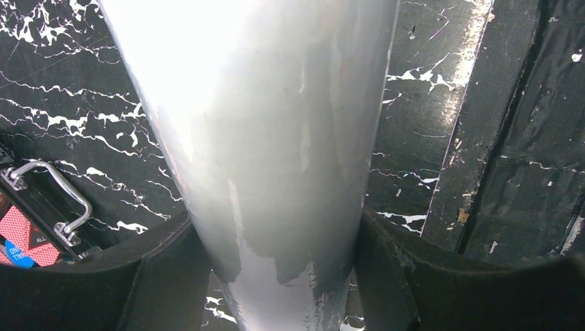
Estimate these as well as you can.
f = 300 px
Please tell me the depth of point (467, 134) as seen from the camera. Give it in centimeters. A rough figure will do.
24 centimeters
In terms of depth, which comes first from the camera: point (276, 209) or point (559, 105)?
point (276, 209)
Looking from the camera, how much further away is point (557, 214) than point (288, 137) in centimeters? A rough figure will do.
16 centimeters
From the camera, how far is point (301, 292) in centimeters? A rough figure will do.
10 centimeters
